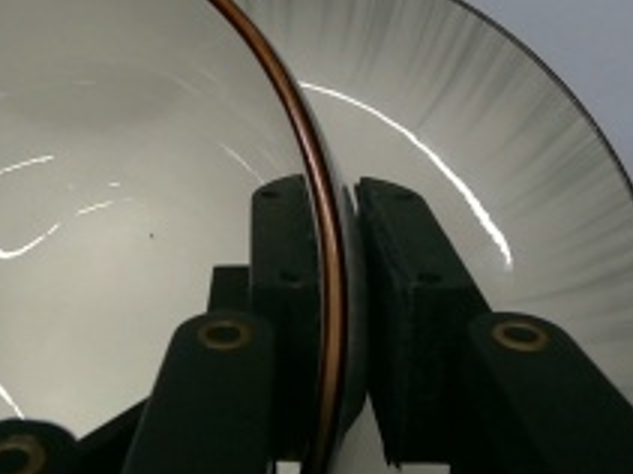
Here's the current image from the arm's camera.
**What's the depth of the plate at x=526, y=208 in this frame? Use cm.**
14

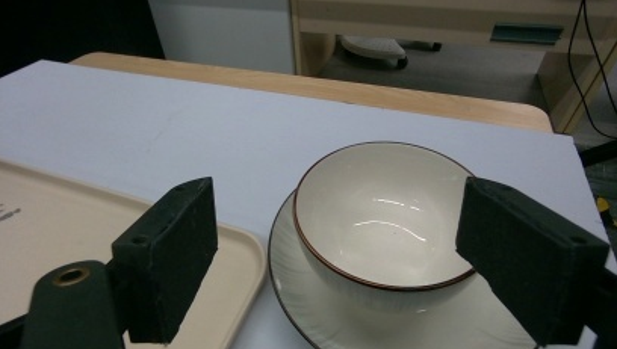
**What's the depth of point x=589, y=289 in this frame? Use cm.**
6

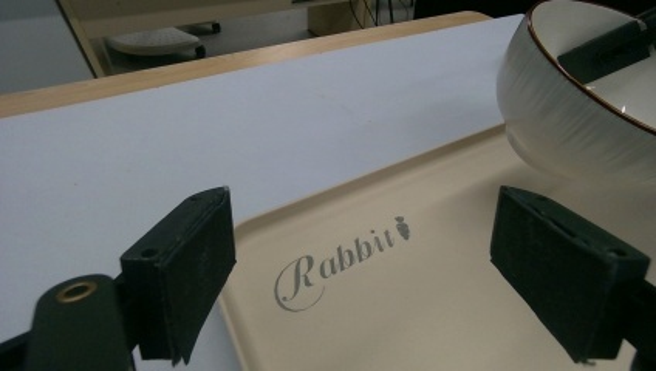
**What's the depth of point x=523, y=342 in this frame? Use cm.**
18

